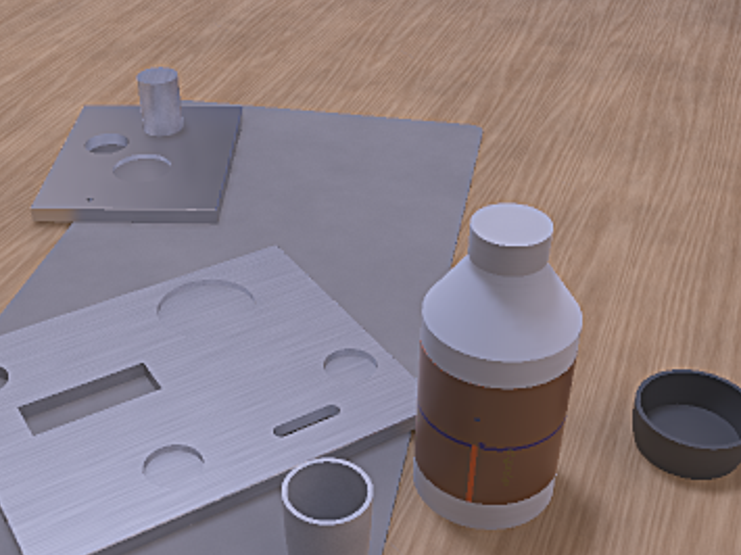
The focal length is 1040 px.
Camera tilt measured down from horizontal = 35°
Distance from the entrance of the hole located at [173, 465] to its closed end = 0.4 centimeters
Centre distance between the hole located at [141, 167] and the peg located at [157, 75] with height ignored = 5.8 centimeters
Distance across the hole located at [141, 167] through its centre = 3.7 centimeters
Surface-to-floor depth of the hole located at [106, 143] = 0.8 centimeters
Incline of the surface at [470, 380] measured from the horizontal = 89°
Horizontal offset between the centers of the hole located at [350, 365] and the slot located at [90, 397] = 12.5 centimeters
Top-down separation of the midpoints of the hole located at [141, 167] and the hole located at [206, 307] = 16.0 centimeters
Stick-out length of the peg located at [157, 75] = 3.7 centimeters
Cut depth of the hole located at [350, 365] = 0.4 centimeters
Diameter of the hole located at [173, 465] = 2.7 centimeters
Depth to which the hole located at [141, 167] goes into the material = 0.3 centimeters
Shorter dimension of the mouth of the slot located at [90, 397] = 2.3 centimeters
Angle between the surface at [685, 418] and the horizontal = 0°
